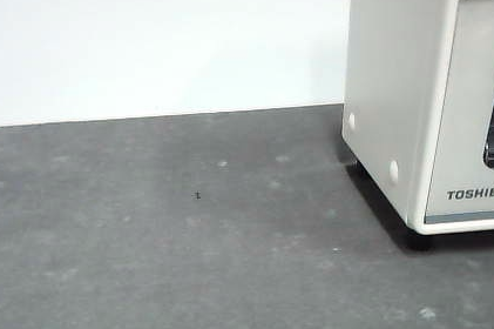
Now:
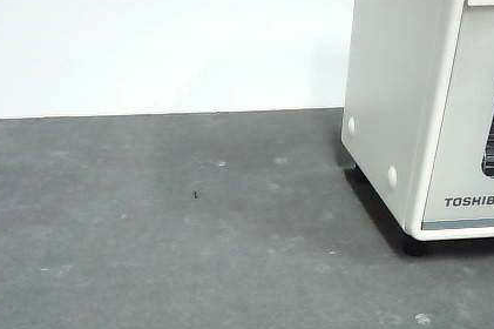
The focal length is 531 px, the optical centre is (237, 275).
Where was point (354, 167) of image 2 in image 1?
[356, 163]
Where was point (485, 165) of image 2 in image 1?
[487, 156]
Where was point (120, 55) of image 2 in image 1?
[119, 59]
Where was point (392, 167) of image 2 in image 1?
[393, 161]
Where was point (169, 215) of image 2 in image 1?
[172, 216]
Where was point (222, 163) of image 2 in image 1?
[223, 163]
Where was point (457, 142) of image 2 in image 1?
[457, 135]
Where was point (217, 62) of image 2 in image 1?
[217, 63]
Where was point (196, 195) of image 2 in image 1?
[198, 196]
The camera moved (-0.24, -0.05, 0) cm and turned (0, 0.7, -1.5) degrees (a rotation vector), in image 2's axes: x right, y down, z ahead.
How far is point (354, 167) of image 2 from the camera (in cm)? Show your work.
Match in image 1: (356, 163)
Lens distortion: small
With the camera's turn undone = (356, 163) rotated by (0, -0.7, 1.5) degrees = (352, 166)
Parallax in x = 352 − 354 = -2 px, too small to triangulate
Depth ≈ 56.3 cm
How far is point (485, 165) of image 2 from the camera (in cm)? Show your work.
Match in image 1: (487, 156)
Lens distortion: small
With the camera's turn undone = (487, 156) rotated by (0, -0.7, 1.5) degrees = (482, 163)
Parallax in x = 482 − 485 = -3 px, too small to triangulate
Depth ≈ 35.0 cm
